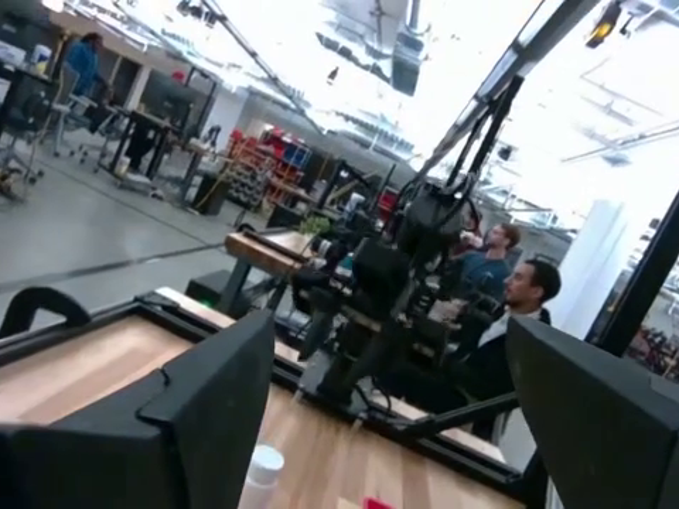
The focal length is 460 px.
Question: up or down in the picture so the gripper points at the white cap at (x=265, y=467)
Answer: Down

Question: What is the distance between the camera and the white cap at (x=265, y=467)?
Answer: 438 mm

Question: Where is the white cap at (x=265, y=467) left-right relative to the gripper fingers, and how far?
Answer: Left 97 mm

